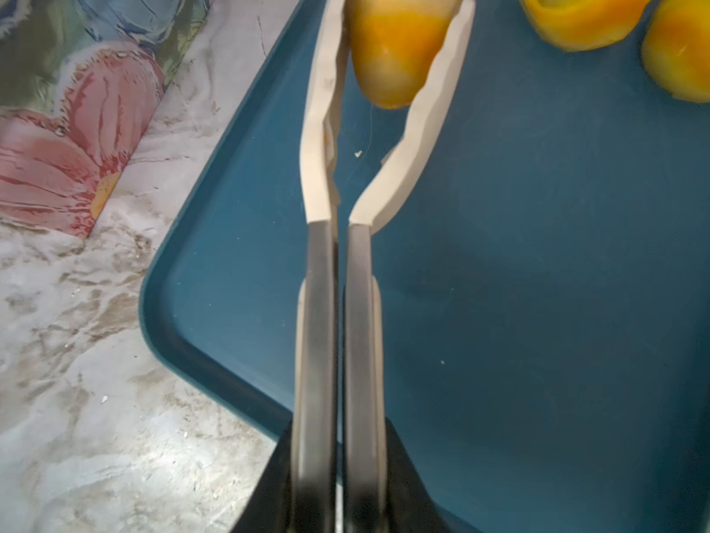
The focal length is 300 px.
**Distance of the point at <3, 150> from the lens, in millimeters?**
113 millimeters

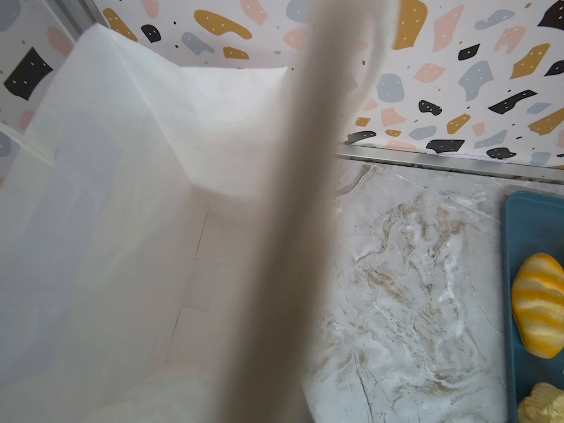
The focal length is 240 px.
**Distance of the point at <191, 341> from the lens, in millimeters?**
319 millimeters

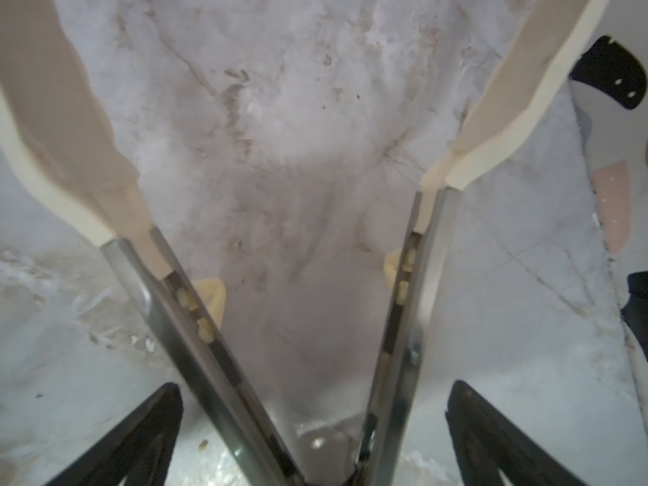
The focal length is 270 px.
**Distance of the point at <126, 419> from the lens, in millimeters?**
73 millimeters

